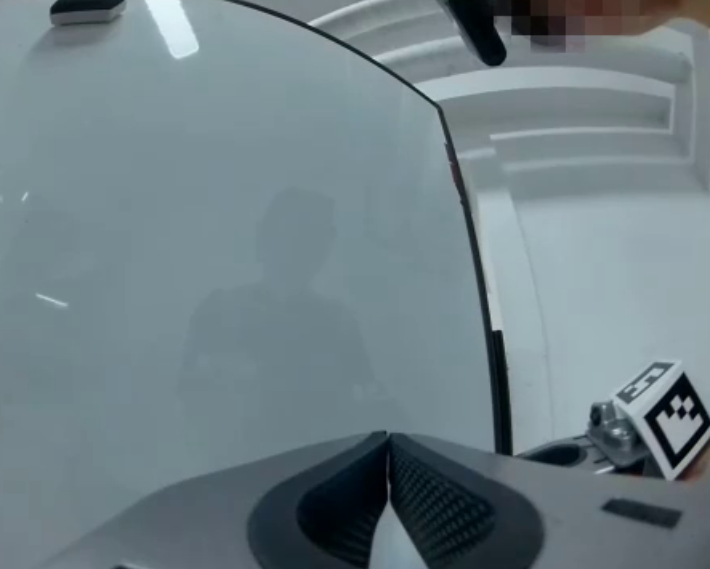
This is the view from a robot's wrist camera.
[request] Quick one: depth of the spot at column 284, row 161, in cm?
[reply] Approximately 24.7 centimetres.
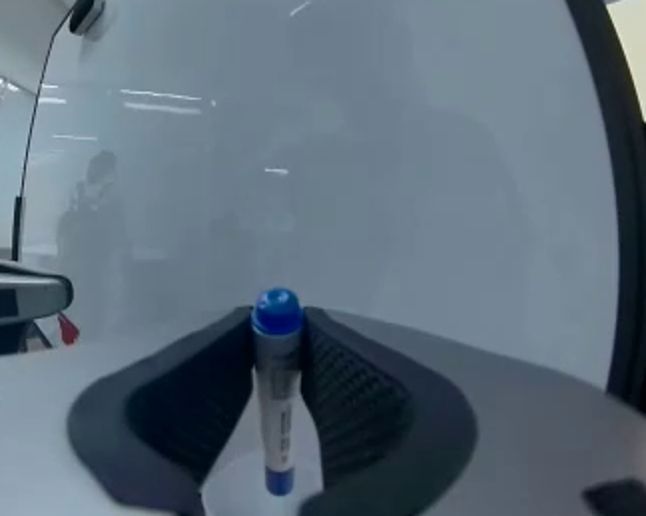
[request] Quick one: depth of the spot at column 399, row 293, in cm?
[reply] Approximately 17.1 centimetres.
